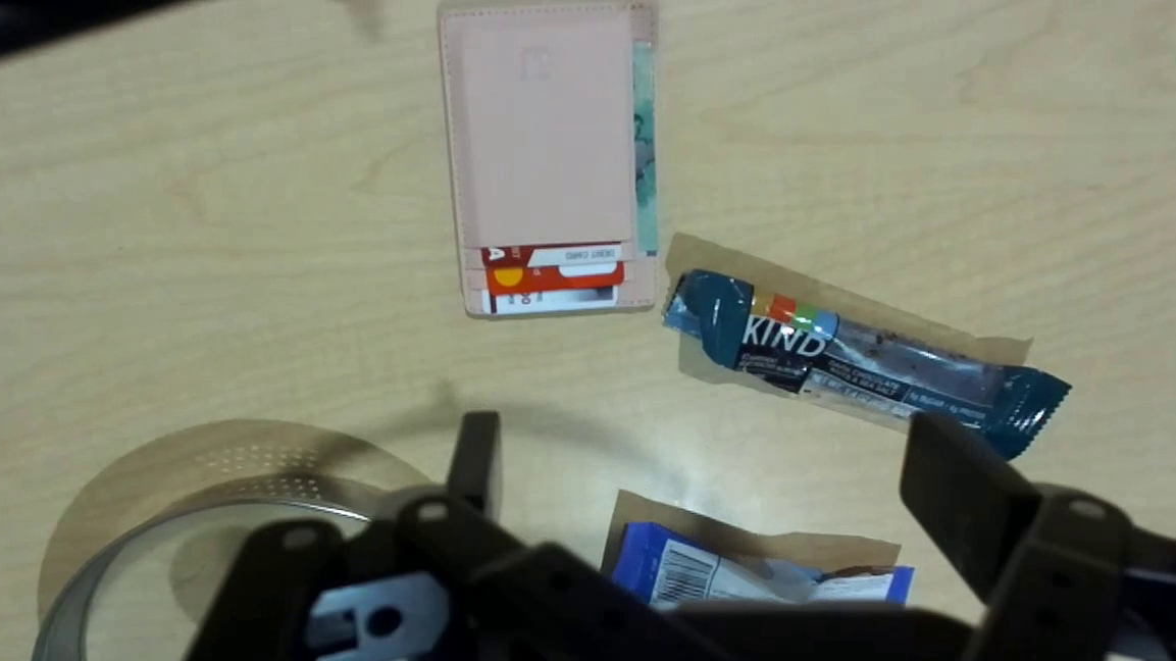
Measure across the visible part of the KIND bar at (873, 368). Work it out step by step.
True size: about 16.4 cm
Edges: (668, 306), (1045, 421)
Size in the image = sqrt((1045 - 668)^2 + (421 - 306)^2) = 394 px
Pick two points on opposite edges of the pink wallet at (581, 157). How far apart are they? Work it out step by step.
True size: about 7.7 cm
Edges: (450, 161), (654, 156)
Size in the image = sqrt((654 - 450)^2 + (161 - 156)^2) = 204 px
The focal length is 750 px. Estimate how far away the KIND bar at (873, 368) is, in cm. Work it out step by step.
Depth = focal length * true size / size in the image = 750 * 16.4 / 394 = 31.2 cm
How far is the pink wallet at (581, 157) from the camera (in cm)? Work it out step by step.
Depth = focal length * true size / size in the image = 750 * 7.7 / 204 = 28.3 cm
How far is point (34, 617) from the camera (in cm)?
33.5
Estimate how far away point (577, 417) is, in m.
0.322
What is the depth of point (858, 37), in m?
0.284
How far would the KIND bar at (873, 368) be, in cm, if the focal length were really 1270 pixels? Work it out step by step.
Depth = focal length * true size / size in the image = 1270 * 16.4 / 394 = 52.9 cm
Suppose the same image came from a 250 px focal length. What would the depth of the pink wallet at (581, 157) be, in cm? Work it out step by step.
Depth = focal length * true size / size in the image = 250 * 7.7 / 204 = 9.4 cm
